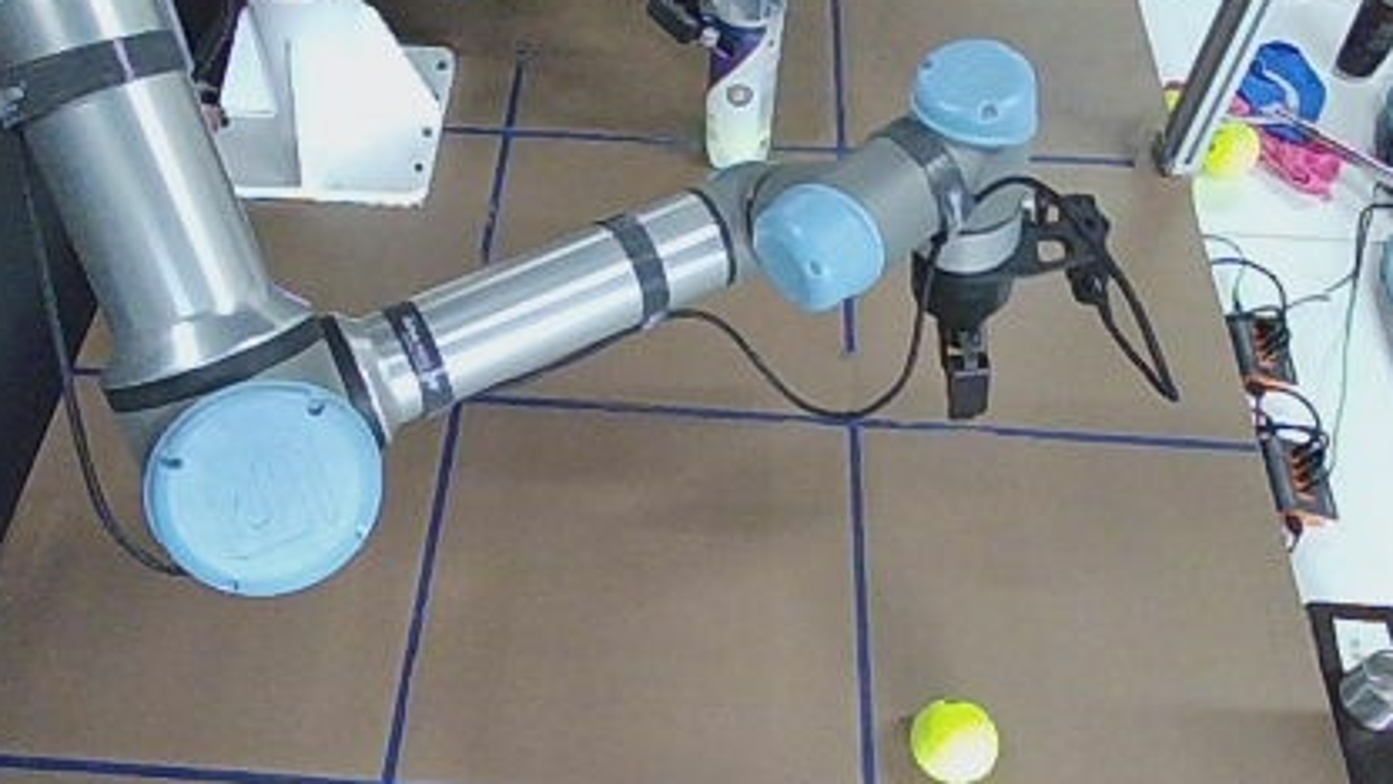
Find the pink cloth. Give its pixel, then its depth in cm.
(1310, 165), 157.4 cm
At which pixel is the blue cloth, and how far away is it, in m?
(1280, 75), 1.687 m
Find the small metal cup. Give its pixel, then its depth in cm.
(1387, 688), 108.5 cm
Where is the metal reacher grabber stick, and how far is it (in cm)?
(1387, 175), 156.0 cm
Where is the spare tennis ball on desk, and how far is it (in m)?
(1233, 152), 1.550 m
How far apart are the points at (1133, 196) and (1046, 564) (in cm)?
51.8
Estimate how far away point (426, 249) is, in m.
1.369
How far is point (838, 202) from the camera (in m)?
0.752
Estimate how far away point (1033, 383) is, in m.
1.267
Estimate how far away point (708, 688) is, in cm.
107.3
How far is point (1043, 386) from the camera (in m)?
1.264
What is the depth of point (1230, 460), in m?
1.210
